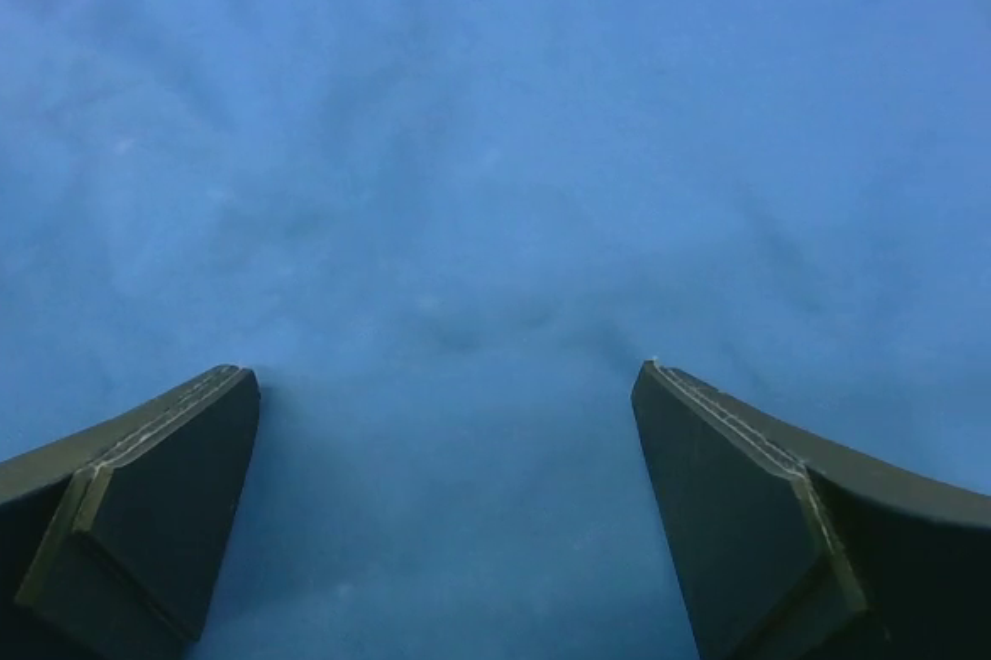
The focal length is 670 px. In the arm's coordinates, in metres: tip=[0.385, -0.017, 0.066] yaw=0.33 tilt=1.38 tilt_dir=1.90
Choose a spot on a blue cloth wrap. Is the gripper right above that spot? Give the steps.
Blue cloth wrap: pixel (466, 139)
Going straight down, the gripper lands at: (432, 372)
Error right in the picture ~ 0.008 m
Error up in the picture ~ 0.052 m
Picture right, in the arm's axes = (cos(yaw), sin(yaw)) = (cos(0.33), sin(0.33)) = (0.946, 0.324)
Picture up, in the arm's axes = (-sin(yaw), cos(yaw)) = (-0.324, 0.946)
Move = error right * picture right + error up * picture up = 0.008 * (0.946, 0.324) + 0.052 * (-0.324, 0.946) = (-0.009, 0.052) m
New position = tip + move = (0.385, -0.017) + (-0.009, 0.052) = (0.376, 0.035) m
Length of the move = sqrt((-0.009)**2 + 0.052**2) = 0.053 m
Lined up (within 0.02 m)? 0.053 >= 0.02, so no
